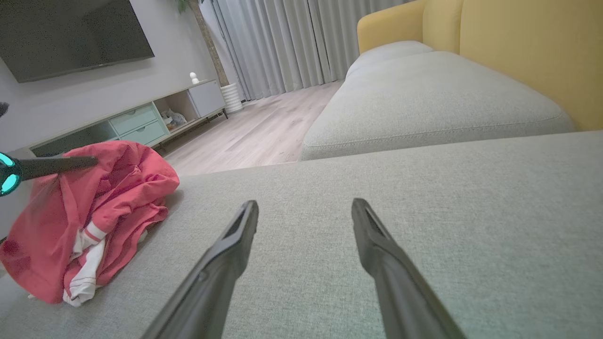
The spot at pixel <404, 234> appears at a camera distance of 189 mm.
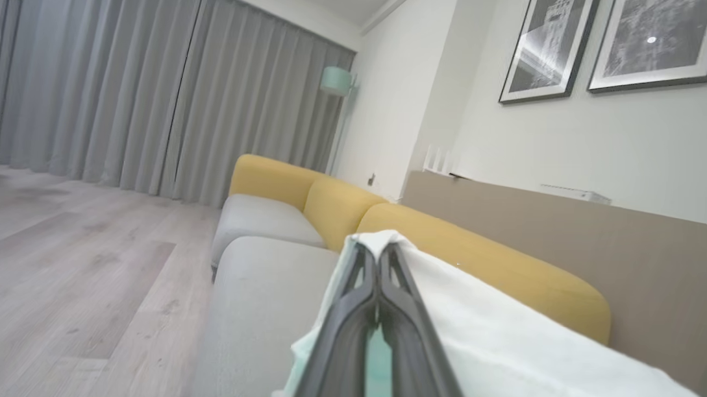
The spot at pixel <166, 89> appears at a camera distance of 3120 mm.
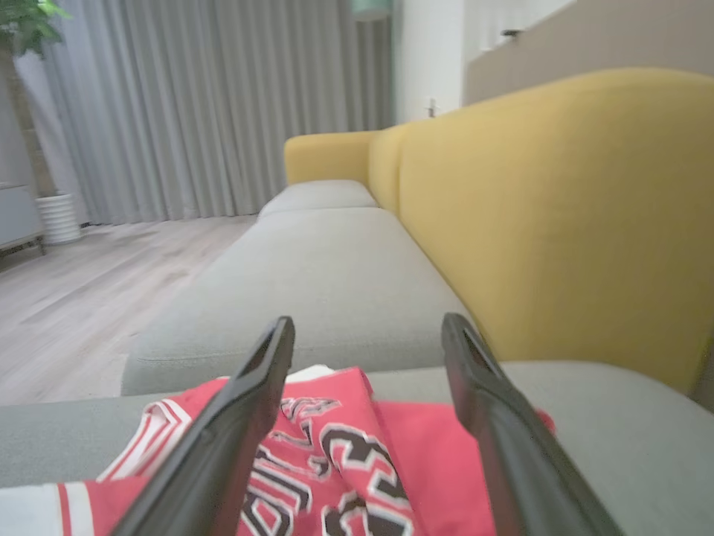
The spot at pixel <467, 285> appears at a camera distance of 677 mm.
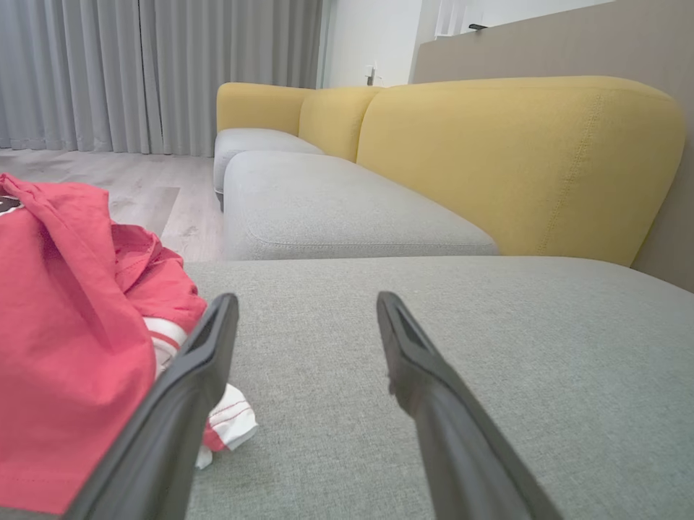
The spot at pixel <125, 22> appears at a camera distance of 2747 mm.
